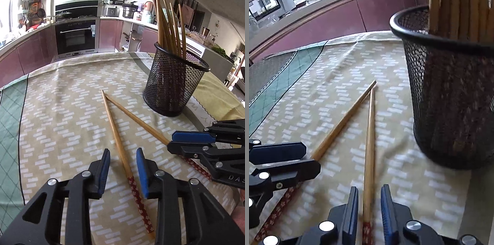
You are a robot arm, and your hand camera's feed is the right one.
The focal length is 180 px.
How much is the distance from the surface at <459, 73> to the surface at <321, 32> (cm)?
Roughly 88.2 centimetres
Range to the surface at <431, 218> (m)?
Roughly 0.104 metres
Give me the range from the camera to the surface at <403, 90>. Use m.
Roughly 0.200 metres
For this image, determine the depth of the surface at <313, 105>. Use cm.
Roughly 22.4 centimetres
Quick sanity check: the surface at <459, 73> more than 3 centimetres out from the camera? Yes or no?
Yes
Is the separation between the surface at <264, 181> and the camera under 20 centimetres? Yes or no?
Yes
